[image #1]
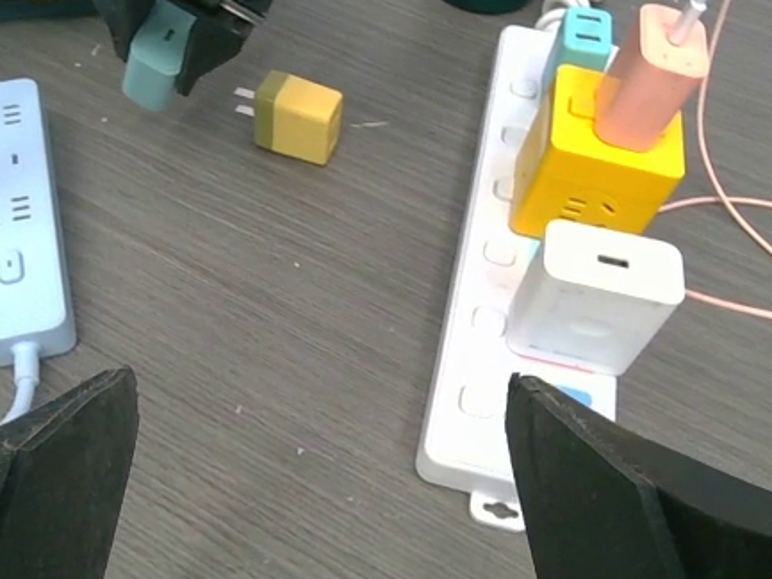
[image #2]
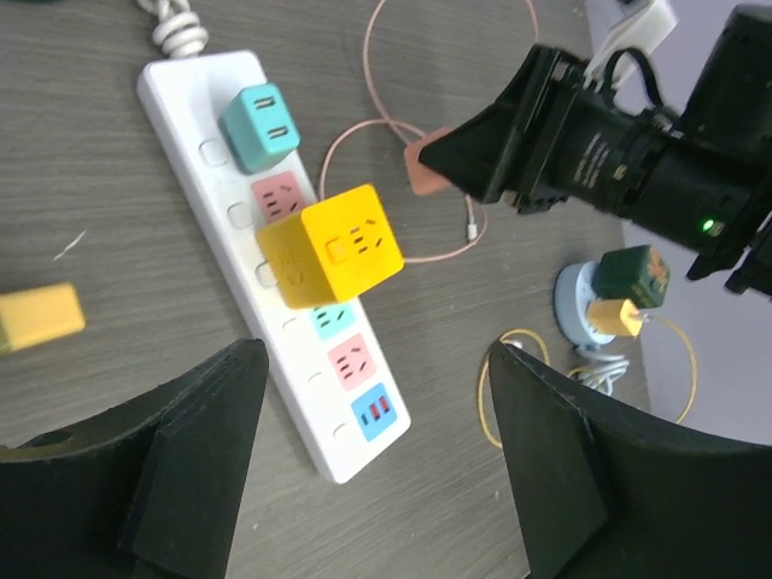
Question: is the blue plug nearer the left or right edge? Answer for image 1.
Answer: right

